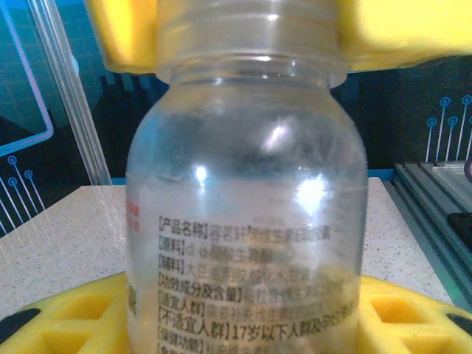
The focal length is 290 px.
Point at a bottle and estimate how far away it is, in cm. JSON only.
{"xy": [246, 173], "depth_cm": 5.0}
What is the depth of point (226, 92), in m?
0.053
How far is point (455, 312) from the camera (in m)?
0.063
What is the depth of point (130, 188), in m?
0.058
